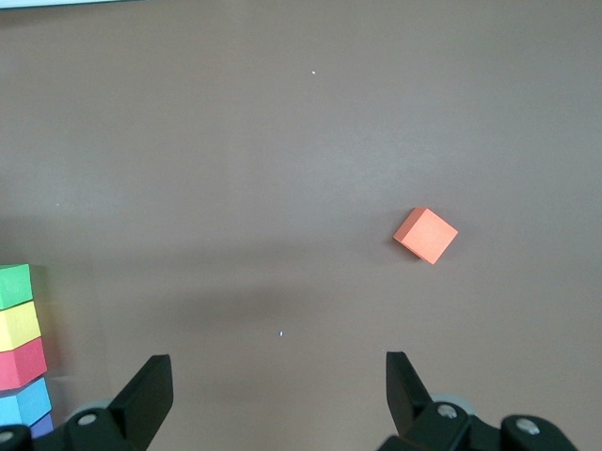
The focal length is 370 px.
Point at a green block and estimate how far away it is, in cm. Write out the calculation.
Position in the image: (15, 279)
Opposite edges: (16, 265), (16, 304)
Span in pixels = 304 - 265 = 39 px
Actual span ≈ 6.3 cm
Distance from the camera = focal length × actual span / span in pixels = 370 × 6.3 / 39 = 59.8 cm
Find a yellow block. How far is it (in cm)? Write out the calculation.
Position in the image: (20, 328)
Opposite edges: (12, 308), (21, 345)
Span in pixels = √((21 - 12)² + (345 - 308)²) = 38 px
Actual span ≈ 6.2 cm
Distance from the camera = focal length × actual span / span in pixels = 370 × 6.2 / 38 = 60.4 cm
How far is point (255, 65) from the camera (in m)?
0.578
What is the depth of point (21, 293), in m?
0.592
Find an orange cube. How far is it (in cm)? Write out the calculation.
Position in the image: (425, 234)
Opposite edges: (412, 251), (438, 217)
Span in pixels = √((438 - 412)² + (251 - 217)²) = 43 px
Actual span ≈ 6.3 cm
Distance from the camera = focal length × actual span / span in pixels = 370 × 6.3 / 43 = 54.2 cm
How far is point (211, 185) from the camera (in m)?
0.594
